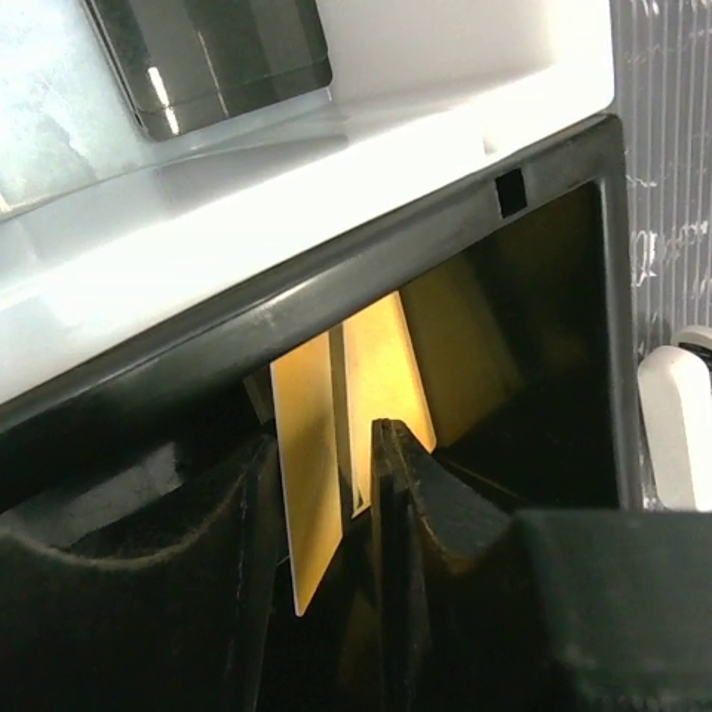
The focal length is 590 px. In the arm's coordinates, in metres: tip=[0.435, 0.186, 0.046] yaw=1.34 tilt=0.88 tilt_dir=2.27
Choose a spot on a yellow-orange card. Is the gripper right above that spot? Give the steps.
Yellow-orange card: at (306, 475)
Spot straight below the gripper: (320, 423)
Gap right in the image ~ -0.006 m
Gap up in the image ~ -0.012 m
Image right, in the arm's axes = (cos(yaw), sin(yaw)) = (cos(1.34), sin(1.34)) = (0.229, 0.973)
Image up, in the arm's axes = (-sin(yaw), cos(yaw)) = (-0.973, 0.229)
Move = gap right * image right + gap up * image up = -0.006 * (0.229, 0.973) + (-0.012) * (-0.973, 0.229) = (0.010, -0.009) m
New position = tip + move = (0.435, 0.186) + (0.010, -0.009) = (0.445, 0.177) m
Distance to move = sqrt(0.010**2 + (-0.009)**2) = 0.013 m
Lined up (within 0.02 m)? 0.013 < 0.02, so yes
